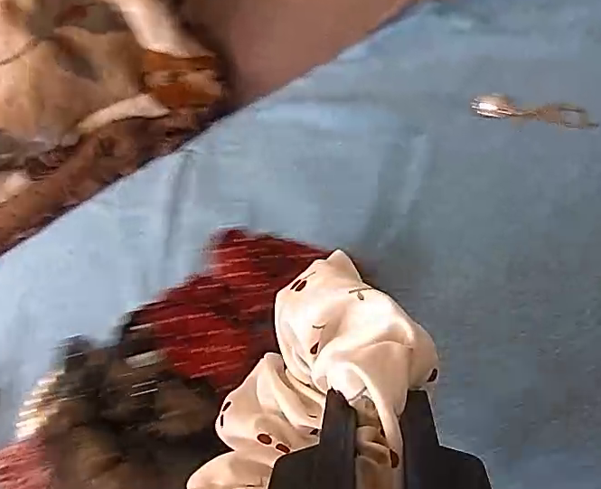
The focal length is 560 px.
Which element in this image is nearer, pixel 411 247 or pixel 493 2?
pixel 411 247

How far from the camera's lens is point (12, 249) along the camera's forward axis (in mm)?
600

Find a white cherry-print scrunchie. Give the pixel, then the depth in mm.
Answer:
[352, 333], 124 mm

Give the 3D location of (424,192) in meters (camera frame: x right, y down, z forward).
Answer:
(0.068, -0.029, 0.302)

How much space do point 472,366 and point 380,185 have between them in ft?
0.485

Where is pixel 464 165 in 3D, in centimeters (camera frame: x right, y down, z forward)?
(9.2, -4.5, 30.2)

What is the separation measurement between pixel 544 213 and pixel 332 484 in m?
0.203

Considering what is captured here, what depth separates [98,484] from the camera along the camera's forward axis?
203 millimetres

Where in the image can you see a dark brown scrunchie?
[117,423]

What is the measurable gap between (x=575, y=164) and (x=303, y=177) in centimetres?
18.2

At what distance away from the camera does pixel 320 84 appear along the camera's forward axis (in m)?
0.490

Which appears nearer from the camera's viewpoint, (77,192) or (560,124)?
(560,124)

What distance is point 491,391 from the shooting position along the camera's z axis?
7.62 inches

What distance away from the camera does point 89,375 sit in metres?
0.229

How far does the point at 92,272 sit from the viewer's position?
0.435 m

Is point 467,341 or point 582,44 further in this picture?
point 582,44

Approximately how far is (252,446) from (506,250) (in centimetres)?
16.0

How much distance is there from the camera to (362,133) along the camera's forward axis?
1.259 ft

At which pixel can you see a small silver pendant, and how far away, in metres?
(528, 108), 0.313 metres

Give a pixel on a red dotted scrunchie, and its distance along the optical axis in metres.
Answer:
(216, 310), 0.236 metres

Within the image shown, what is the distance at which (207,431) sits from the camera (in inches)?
8.39
